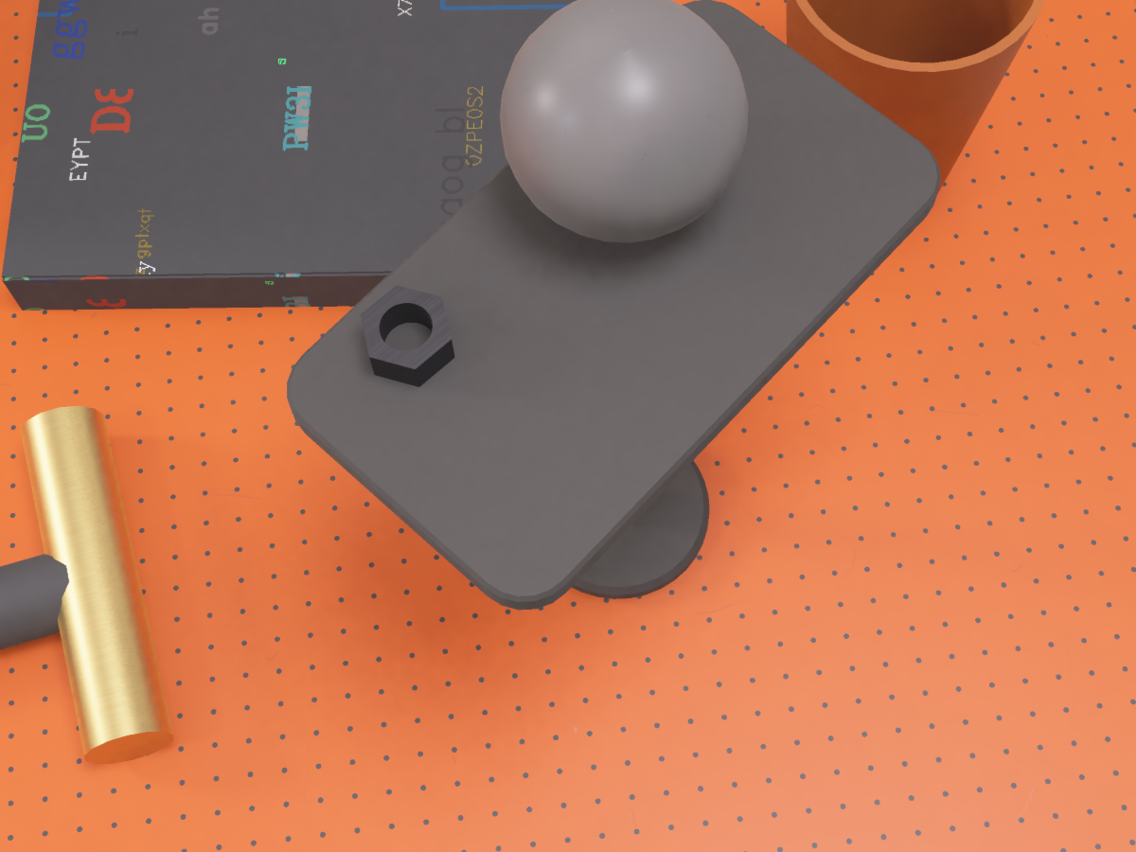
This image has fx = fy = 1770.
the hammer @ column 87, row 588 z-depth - 537 millimetres
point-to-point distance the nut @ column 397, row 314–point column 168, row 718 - 185 millimetres
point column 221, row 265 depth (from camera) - 584 millimetres
